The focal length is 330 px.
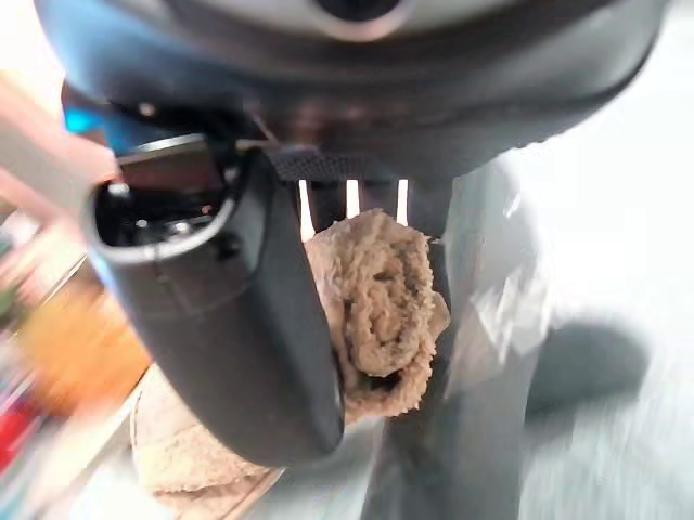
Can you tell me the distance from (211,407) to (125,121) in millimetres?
59

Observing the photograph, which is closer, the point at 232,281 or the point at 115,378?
the point at 232,281

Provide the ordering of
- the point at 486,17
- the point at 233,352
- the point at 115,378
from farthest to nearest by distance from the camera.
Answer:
the point at 115,378 → the point at 233,352 → the point at 486,17

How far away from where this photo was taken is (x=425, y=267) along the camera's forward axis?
82 millimetres

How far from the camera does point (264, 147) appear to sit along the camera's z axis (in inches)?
2.40

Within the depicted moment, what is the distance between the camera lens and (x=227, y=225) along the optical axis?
0.168 ft

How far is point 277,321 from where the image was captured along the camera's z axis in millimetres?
64

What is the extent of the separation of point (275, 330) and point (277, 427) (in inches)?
1.19

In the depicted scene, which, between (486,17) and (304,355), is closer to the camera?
(486,17)

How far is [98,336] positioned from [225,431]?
0.36 meters

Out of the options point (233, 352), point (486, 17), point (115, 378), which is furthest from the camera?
point (115, 378)

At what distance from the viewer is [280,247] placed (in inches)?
2.47

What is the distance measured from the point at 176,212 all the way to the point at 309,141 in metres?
0.03

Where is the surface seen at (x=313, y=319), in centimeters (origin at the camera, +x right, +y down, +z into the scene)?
(-0.7, 1.1, 7.6)

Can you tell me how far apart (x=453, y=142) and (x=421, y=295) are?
1.40 inches

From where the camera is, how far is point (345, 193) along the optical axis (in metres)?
0.12

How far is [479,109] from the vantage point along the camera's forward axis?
0.174 ft

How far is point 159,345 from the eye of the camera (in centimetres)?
6.2

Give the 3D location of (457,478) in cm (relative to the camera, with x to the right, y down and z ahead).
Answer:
(4.3, 8.0, 12.7)

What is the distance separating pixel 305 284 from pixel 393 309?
2.2cm

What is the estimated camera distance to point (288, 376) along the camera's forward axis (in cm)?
7.1

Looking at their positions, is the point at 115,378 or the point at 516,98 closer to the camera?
the point at 516,98

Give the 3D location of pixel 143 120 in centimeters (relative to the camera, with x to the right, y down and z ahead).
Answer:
(-3.2, -2.4, 5.3)
